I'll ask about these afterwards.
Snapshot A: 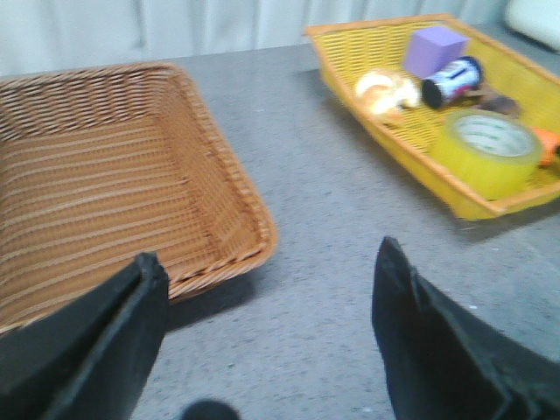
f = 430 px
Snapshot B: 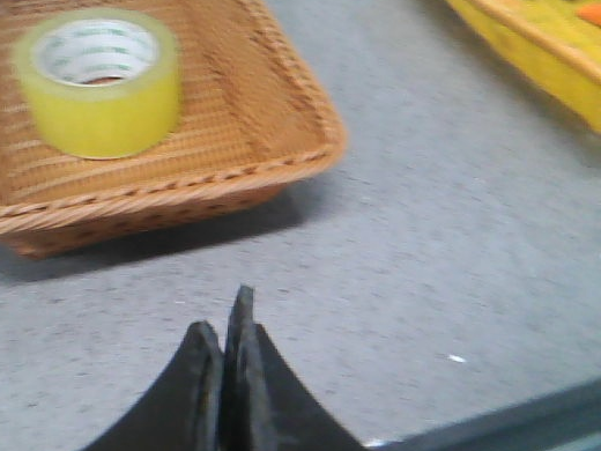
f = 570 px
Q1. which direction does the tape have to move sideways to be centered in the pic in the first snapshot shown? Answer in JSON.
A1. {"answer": "left"}

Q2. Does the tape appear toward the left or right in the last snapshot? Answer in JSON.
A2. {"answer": "left"}

